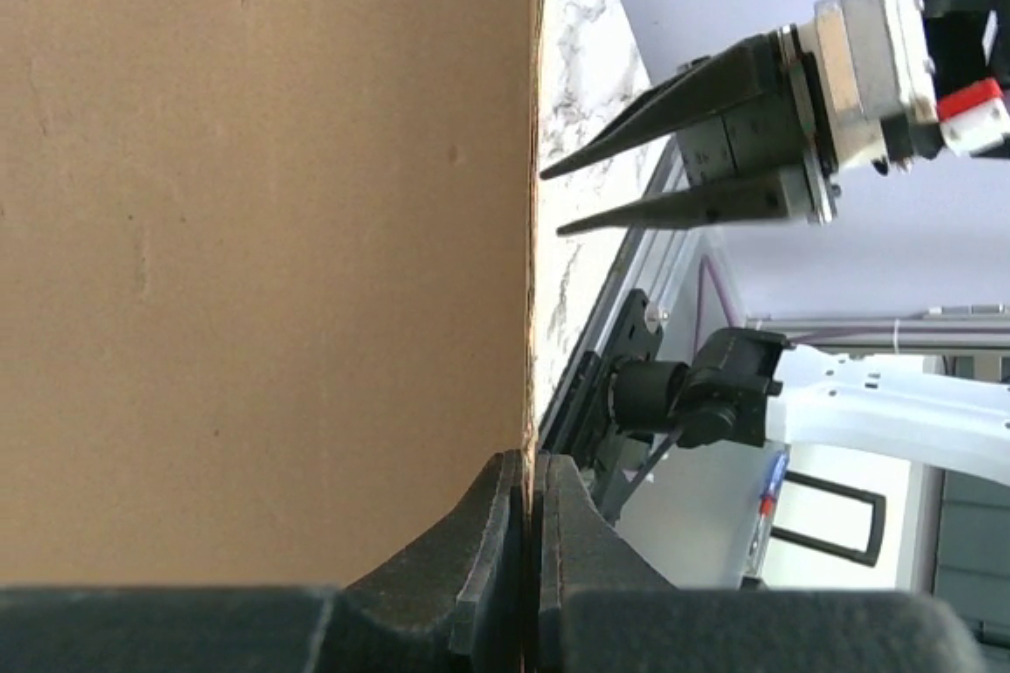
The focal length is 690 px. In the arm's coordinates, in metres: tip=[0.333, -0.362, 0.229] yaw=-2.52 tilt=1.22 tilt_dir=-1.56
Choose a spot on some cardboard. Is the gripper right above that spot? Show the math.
Cardboard: at (269, 154)
Where the gripper would land: (449, 462)
Gap right in the image: about -0.024 m
Gap up in the image: about 0.074 m
Image right, in the arm's axes = (cos(yaw), sin(yaw)) = (cos(-2.52), sin(-2.52)) = (-0.813, -0.582)
Image up, in the arm's axes = (-sin(yaw), cos(yaw)) = (0.582, -0.813)
Move = gap right * image right + gap up * image up = -0.024 * (-0.813, -0.582) + 0.074 * (0.582, -0.813) = (0.063, -0.046) m
New position = tip + move = (0.333, -0.362) + (0.063, -0.046) = (0.396, -0.408) m
Distance to move = sqrt(0.063^2 + (-0.046)^2) = 0.078 m
Lined up (within 0.02 m)? 0.078 >= 0.02, so no
